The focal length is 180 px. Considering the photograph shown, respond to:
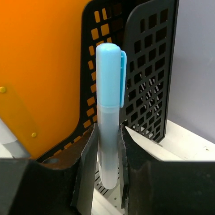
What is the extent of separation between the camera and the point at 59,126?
1.002 ft

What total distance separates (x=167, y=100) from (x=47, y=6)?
0.230 metres

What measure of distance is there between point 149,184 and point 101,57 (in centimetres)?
9.0

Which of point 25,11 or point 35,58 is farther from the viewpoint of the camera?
point 35,58

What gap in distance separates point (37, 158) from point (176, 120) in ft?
0.997

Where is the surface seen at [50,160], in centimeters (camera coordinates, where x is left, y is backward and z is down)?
(2.4, -7.6, 2.3)

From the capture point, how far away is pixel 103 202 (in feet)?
0.581

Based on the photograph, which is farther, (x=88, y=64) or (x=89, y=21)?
(x=88, y=64)

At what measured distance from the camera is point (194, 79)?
0.321m

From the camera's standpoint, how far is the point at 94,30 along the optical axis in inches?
9.84

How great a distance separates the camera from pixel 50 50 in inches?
9.91

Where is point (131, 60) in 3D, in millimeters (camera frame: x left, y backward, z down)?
(-28, -203, -55)

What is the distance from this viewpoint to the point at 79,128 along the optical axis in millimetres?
317

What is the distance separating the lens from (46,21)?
0.773 feet

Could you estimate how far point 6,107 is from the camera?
9.29 inches

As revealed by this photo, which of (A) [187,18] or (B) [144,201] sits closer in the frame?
(B) [144,201]
